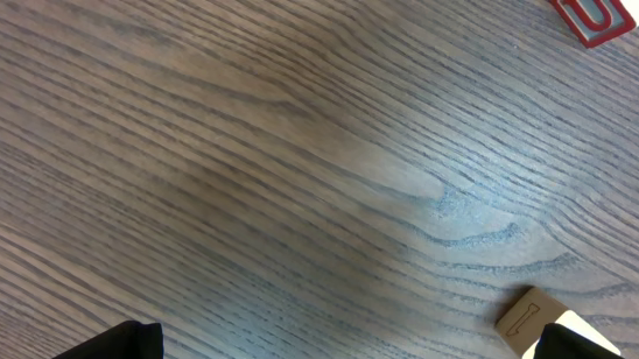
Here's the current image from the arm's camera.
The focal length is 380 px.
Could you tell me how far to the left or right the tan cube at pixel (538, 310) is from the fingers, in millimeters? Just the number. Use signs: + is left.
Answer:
-90
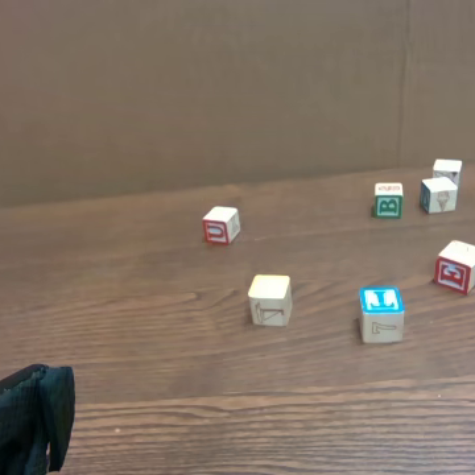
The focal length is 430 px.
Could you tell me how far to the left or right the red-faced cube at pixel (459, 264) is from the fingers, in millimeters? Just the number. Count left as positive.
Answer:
-159
